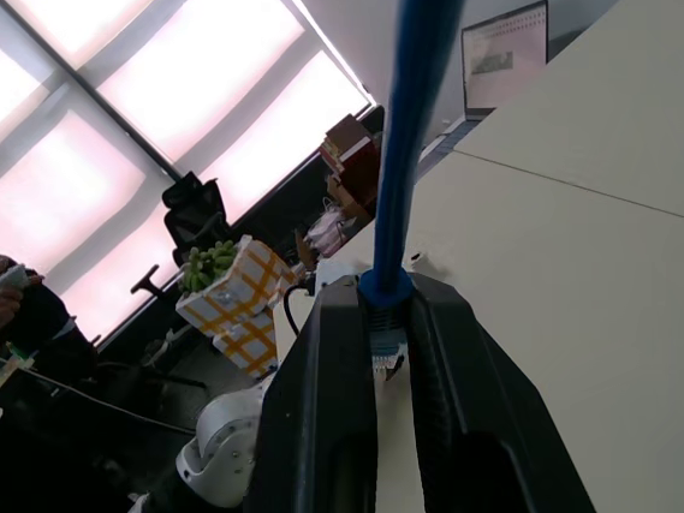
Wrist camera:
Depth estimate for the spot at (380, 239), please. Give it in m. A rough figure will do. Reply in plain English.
The range from the camera to the spot at (380, 239) is 0.08 m.
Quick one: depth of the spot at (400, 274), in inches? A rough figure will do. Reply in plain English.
Along the camera's viewing axis, the spot at (400, 274) is 4 in out.
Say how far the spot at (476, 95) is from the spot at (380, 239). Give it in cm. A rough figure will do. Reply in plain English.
The direct distance between the spot at (476, 95) and the spot at (380, 239) works out to 110 cm.
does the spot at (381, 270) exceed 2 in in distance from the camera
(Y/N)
Y
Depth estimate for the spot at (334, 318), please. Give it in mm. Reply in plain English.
The estimated depth of the spot at (334, 318) from the camera is 75 mm.
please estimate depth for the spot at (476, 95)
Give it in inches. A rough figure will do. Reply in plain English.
The z-distance from the camera to the spot at (476, 95) is 42 in.
